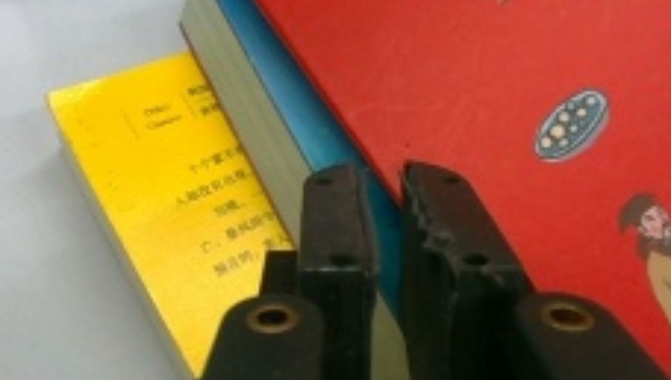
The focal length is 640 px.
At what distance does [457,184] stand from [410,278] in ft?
0.049

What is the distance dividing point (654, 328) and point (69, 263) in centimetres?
11.4

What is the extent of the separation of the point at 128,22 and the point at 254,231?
3.23 inches

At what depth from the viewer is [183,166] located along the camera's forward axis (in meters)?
0.131

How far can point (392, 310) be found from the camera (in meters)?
0.095

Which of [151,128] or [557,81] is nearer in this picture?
[557,81]

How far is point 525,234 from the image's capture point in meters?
0.094

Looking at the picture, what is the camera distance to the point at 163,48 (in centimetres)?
17.0

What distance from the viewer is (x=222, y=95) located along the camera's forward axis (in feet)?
0.452

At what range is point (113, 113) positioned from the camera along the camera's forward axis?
13.3 centimetres

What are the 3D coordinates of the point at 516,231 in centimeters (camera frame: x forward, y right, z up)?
(9.4, 2.7, -0.6)

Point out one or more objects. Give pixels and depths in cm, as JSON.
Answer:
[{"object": "blue-covered book", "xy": [278, 75], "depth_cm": 11.2}, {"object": "yellow book", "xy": [154, 172], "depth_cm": 12.9}]

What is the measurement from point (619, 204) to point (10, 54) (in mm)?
147

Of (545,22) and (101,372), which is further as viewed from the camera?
(101,372)

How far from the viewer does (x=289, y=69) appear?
113mm

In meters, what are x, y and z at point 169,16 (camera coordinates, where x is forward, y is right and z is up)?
(0.176, -0.046, 0.049)

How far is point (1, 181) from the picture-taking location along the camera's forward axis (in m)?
0.144

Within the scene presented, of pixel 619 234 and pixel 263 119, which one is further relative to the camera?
pixel 263 119
